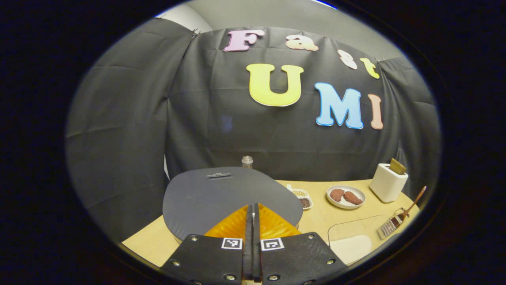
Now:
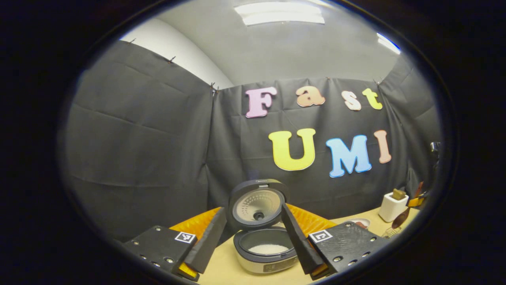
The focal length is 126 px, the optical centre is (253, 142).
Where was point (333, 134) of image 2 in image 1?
[324, 79]
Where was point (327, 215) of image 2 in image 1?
[310, 173]
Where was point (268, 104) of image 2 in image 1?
[251, 42]
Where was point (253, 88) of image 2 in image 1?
[238, 30]
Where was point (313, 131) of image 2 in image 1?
[301, 69]
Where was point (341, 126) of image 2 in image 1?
[334, 76]
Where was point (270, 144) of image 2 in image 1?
[248, 75]
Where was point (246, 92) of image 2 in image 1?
[230, 32]
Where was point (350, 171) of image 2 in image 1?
[340, 124]
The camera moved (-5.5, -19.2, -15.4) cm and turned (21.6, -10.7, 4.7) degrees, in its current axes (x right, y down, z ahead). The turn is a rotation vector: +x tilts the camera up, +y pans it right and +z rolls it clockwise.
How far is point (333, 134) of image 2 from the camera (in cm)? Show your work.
In image 1: (324, 79)
Lens distortion: too large to triangulate
Depth by eye ≈ 83.6 cm
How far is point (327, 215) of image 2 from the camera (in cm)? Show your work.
In image 1: (310, 173)
Lens distortion: too large to triangulate
Depth by eye ≈ 67.5 cm
